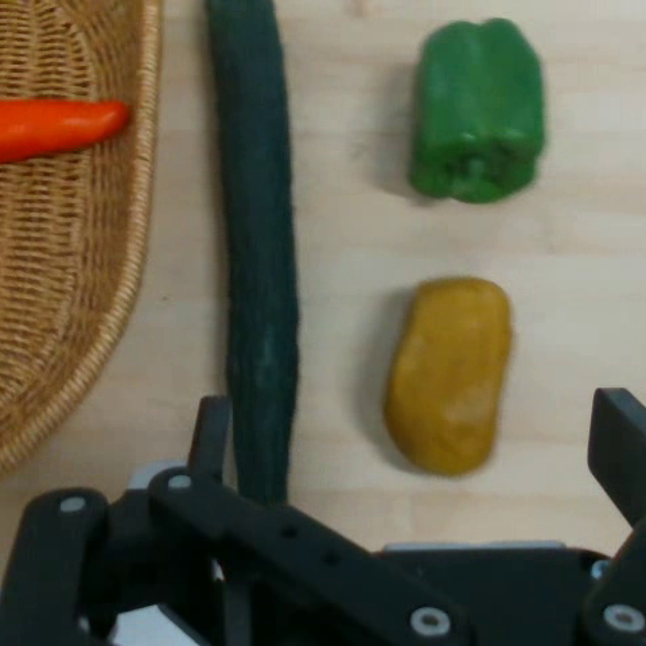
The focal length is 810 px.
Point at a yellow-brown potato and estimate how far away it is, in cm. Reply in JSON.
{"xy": [451, 362], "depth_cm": 35.7}
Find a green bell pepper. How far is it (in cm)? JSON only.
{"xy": [481, 101], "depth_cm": 36.3}
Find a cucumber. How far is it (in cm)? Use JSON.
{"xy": [263, 366], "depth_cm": 37.0}
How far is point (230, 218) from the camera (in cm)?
40.2
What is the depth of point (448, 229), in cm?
41.8
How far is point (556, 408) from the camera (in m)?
0.388
